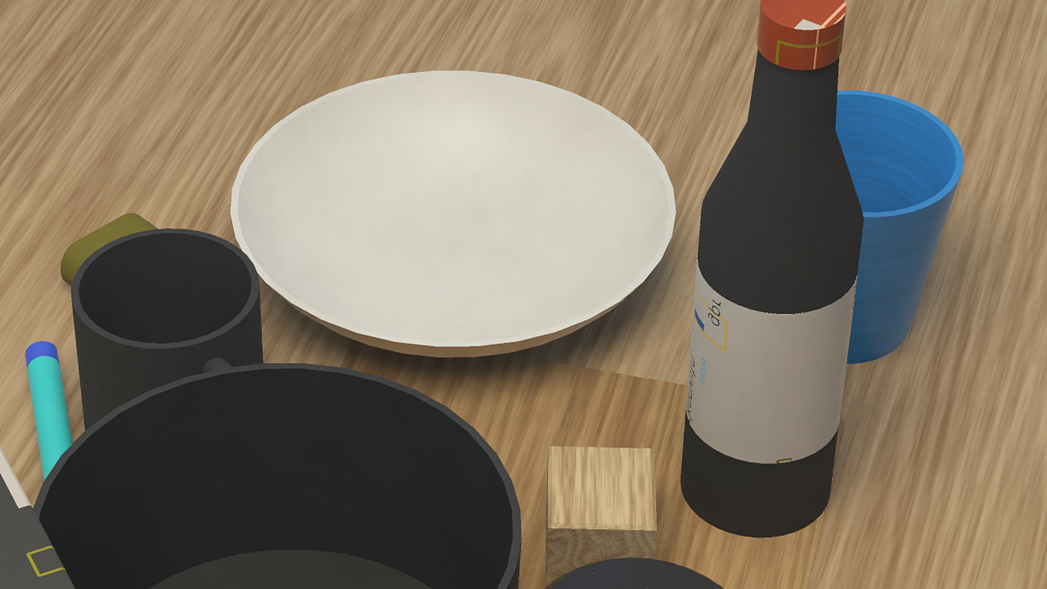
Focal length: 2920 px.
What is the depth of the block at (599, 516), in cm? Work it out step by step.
Physical size ≈ 4.1 cm
Edge pixels: (546, 516), (655, 516)
Size in the image = 655 - 546 = 109 px
Depth = focal length * physical size / size in the image = 2920 * 4.1 / 109 = 109.8 cm
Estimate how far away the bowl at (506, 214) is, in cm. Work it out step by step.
Physical size ≈ 18.7 cm
Edge pixels: (231, 214), (675, 214)
Size in the image = 675 - 231 = 444 px
Depth = focal length * physical size / size in the image = 2920 * 18.7 / 444 = 123.0 cm
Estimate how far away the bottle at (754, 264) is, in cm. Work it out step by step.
Physical size ≈ 5.9 cm
Edge pixels: (697, 260), (856, 273)
Size in the image = sqrt((856 - 697)^2 + (273 - 260)^2) = 160 px
Depth = focal length * physical size / size in the image = 2920 * 5.9 / 160 = 107.7 cm
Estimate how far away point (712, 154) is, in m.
1.334
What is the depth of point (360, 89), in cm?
130.0
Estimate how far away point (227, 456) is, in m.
1.092
